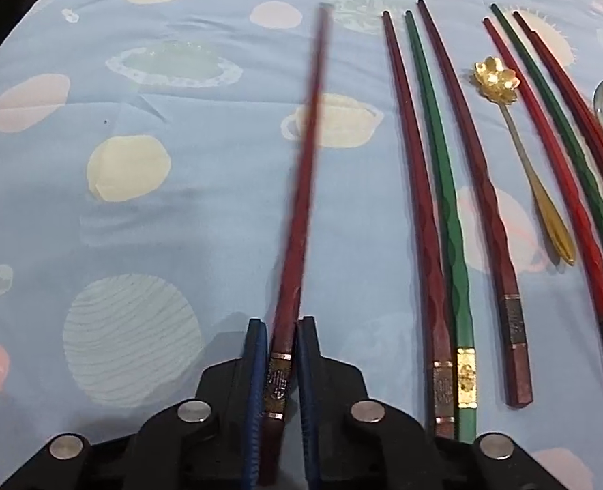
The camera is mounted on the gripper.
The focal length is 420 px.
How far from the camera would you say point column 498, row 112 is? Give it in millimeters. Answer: Roughly 187 millimeters.
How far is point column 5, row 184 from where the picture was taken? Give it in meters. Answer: Roughly 0.149 meters.
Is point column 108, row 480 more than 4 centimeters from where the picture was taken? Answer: Yes.
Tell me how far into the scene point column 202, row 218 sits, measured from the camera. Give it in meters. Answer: Roughly 0.148 meters.
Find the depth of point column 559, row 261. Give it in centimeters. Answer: Roughly 15.0 centimeters.
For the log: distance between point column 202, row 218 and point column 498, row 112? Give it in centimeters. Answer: Roughly 15.2 centimeters.
